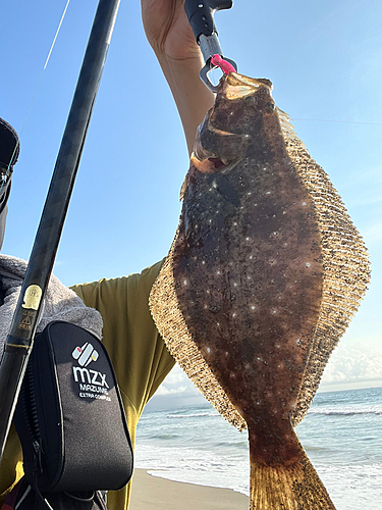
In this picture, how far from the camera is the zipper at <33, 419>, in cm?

57.5cm

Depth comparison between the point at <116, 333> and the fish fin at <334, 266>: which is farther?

The point at <116, 333>

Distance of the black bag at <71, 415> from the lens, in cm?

56.0cm

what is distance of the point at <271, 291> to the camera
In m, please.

0.497m

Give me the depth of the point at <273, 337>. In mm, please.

494mm

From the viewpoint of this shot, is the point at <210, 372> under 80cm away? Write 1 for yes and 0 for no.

1

